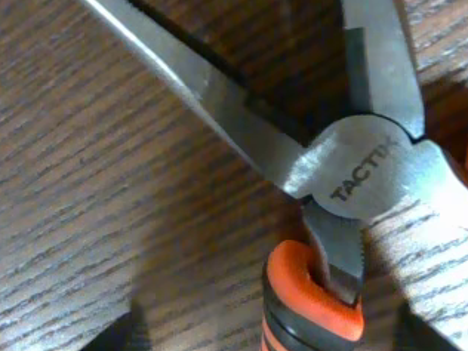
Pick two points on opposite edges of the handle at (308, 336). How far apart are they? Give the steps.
Actual span ≈ 1.5 cm
Edge pixels: (262, 334), (356, 340)
Span in pixels = sqrt((356 - 262)^2 + (340 - 334)^2) = 94 px
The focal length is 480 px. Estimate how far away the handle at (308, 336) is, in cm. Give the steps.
Depth = focal length * actual span / span in pixels = 480 * 1.5 / 94 = 7.7 cm
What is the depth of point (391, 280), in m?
0.09
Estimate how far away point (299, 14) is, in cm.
7.3
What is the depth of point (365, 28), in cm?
6.3
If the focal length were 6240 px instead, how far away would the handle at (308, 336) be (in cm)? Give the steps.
Depth = focal length * actual span / span in pixels = 6240 * 1.5 / 94 = 99.6 cm
